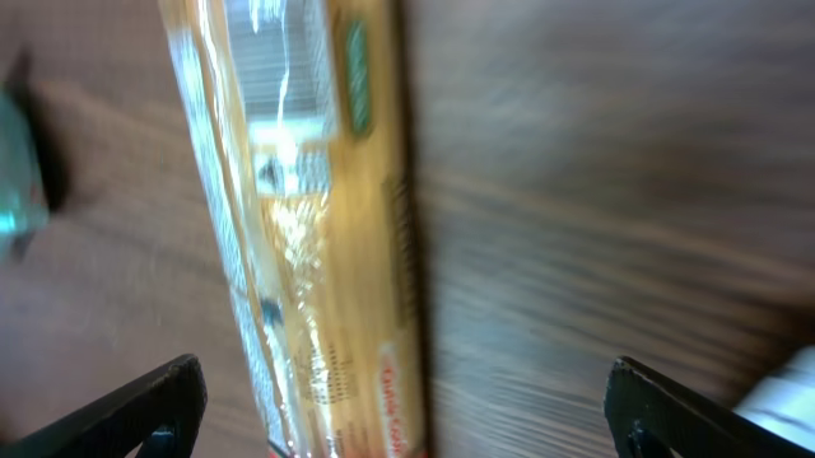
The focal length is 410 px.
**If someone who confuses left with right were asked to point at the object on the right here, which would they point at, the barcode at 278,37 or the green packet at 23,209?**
the green packet

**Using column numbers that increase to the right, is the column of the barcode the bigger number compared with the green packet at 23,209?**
yes

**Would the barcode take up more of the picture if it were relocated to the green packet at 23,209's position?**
no

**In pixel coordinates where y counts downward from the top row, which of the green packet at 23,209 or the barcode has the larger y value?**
the green packet

